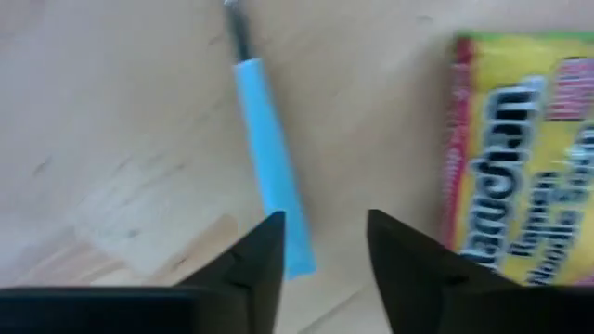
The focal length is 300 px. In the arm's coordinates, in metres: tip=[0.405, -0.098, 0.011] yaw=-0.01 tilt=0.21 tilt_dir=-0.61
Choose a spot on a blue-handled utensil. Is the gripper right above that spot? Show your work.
Blue-handled utensil: at (269, 181)
Spot straight below the gripper: (313, 188)
Gap right in the image ≈ -0.019 m
Gap up in the image ≈ 0.013 m
Image right, in the arm's axes = (cos(yaw), sin(yaw)) = (cos(-0.01), sin(-0.01)) = (1.000, -0.010)
Image up, in the arm's axes = (-sin(yaw), cos(yaw)) = (0.010, 1.000)
Move = gap right * image right + gap up * image up = -0.019 * (1.000, -0.010) + 0.013 * (0.010, 1.000) = (-0.019, 0.013) m
Goal = tip + move = (0.405, -0.098) + (-0.019, 0.013) = (0.386, -0.085) m
Distance to move = sqrt((-0.019)^2 + 0.013^2) = 0.023 m
Lined up (within 0.02 m)? 0.023 >= 0.02, so no
